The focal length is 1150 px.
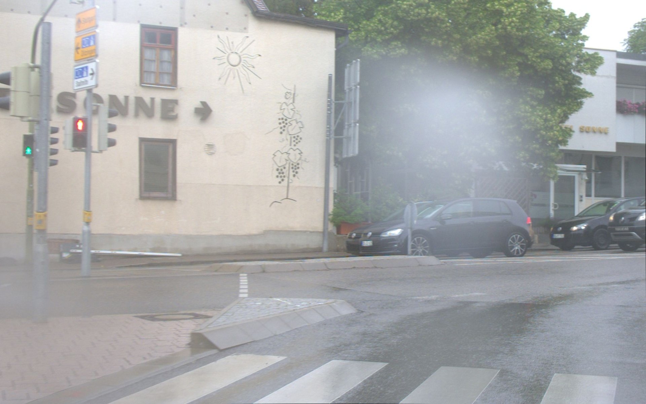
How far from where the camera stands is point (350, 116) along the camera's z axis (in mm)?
34760

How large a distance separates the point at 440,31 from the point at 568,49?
4.64m

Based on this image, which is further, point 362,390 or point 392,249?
point 392,249

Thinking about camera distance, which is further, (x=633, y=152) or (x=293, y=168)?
(x=633, y=152)

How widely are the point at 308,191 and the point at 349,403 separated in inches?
982

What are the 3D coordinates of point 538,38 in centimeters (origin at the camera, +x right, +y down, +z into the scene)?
(689, -501, 3654)

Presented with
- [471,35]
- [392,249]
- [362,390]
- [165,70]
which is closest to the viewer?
[362,390]

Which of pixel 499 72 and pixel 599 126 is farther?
pixel 599 126

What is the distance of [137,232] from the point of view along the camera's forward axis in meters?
30.7

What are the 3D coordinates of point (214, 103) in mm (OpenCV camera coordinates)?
(-2925, -2588, 31737)

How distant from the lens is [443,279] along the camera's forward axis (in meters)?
19.1

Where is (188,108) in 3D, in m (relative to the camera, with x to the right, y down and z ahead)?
(-3.61, -2.43, 31.51)

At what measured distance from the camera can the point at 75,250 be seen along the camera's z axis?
98.3 feet

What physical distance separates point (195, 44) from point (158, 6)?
143 cm

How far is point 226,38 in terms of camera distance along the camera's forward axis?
1260 inches

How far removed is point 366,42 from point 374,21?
71cm

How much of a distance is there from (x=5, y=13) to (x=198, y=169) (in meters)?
6.46

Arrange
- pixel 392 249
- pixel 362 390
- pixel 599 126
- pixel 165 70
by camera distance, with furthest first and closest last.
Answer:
pixel 599 126 > pixel 165 70 > pixel 392 249 > pixel 362 390

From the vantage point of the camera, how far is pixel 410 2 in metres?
34.2

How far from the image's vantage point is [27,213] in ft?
97.0

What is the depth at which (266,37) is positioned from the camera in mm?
32475

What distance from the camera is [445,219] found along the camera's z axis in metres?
26.0

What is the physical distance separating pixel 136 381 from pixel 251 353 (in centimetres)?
172
